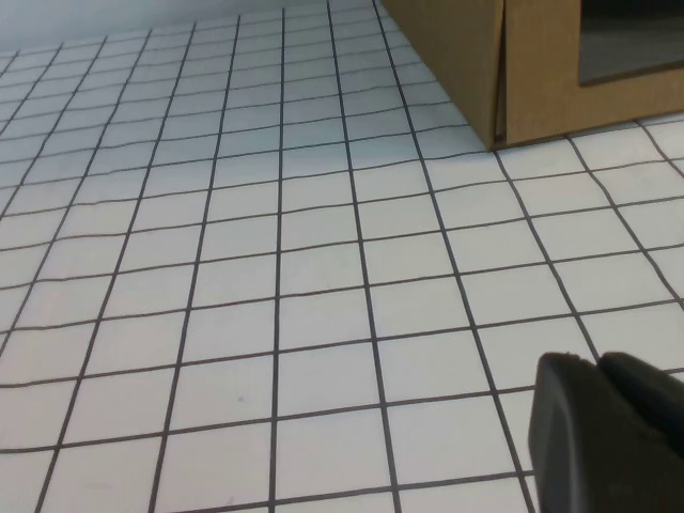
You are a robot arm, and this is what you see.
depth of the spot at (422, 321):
12.5in
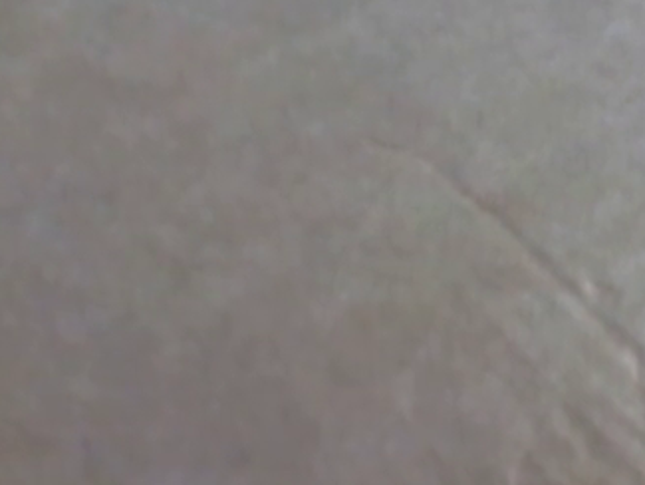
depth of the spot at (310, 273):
5.6in
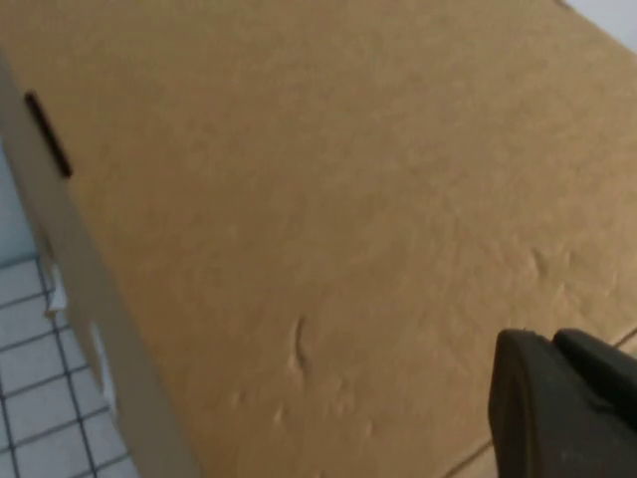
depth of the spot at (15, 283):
20.3in
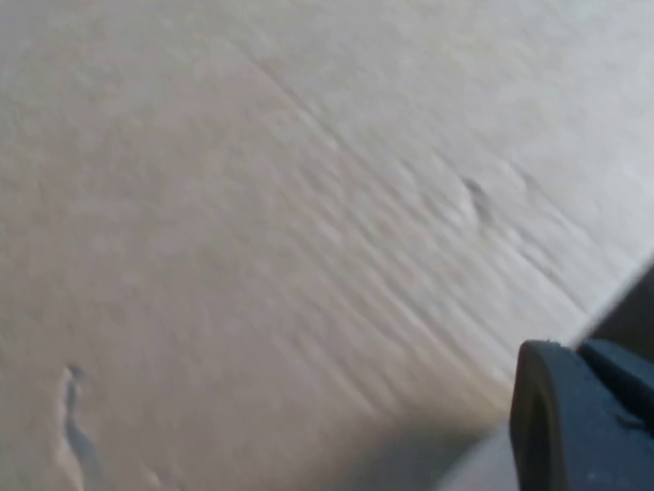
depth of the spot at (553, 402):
3.6in
